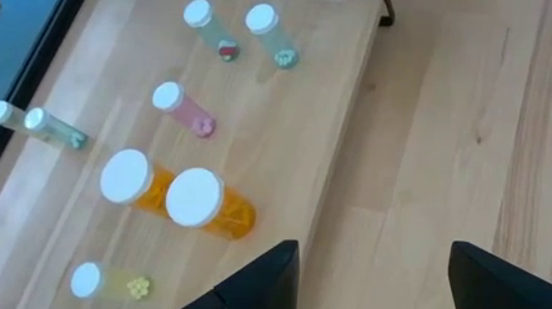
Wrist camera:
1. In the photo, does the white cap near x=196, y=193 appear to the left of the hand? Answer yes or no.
yes
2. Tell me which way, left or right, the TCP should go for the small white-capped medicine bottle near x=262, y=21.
left
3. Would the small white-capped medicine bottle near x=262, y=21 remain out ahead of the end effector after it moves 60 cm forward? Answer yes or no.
no
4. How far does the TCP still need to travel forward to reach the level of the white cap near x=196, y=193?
0.183 m
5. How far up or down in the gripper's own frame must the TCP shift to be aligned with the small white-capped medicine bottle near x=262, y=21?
up by 0.077 m
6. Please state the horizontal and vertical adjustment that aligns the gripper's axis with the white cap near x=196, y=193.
left by 0.114 m, then down by 0.045 m
